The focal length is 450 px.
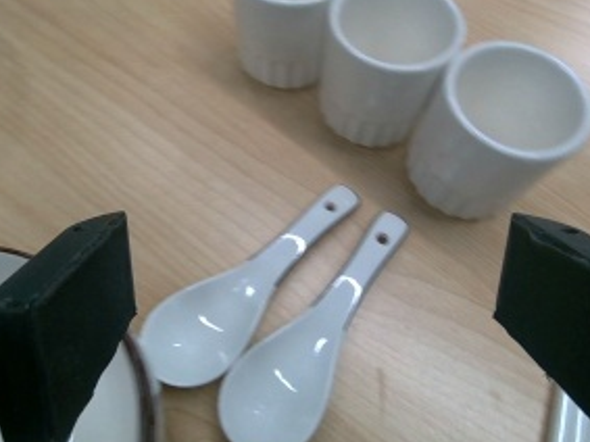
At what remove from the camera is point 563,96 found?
20.6 cm

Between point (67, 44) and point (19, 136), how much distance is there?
0.072m

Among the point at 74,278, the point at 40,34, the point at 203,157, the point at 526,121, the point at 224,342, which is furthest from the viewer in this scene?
the point at 40,34

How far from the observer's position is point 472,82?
217 mm

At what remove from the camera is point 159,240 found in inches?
9.18

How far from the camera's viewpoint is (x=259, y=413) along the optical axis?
0.187 meters

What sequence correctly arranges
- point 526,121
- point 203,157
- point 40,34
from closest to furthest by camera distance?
point 526,121
point 203,157
point 40,34

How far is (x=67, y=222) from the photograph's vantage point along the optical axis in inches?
9.21

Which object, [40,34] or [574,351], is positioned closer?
[574,351]

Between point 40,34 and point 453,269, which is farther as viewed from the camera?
point 40,34

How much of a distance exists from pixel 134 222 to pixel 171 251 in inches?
1.06

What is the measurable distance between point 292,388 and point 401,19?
190 mm

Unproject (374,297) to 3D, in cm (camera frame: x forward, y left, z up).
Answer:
(22.8, -3.9, -3.8)

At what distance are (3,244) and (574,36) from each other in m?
0.374

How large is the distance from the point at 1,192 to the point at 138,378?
0.532ft

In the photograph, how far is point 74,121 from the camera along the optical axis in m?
0.259

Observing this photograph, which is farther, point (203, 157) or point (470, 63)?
point (203, 157)

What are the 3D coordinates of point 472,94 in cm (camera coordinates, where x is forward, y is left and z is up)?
(22.4, -8.7, 6.2)

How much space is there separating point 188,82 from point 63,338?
23.4 centimetres

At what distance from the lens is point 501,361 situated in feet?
0.722

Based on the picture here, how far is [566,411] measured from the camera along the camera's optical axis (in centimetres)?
20.7

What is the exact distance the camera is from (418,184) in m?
0.243

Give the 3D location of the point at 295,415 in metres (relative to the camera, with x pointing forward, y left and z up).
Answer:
(0.190, 0.000, -0.081)
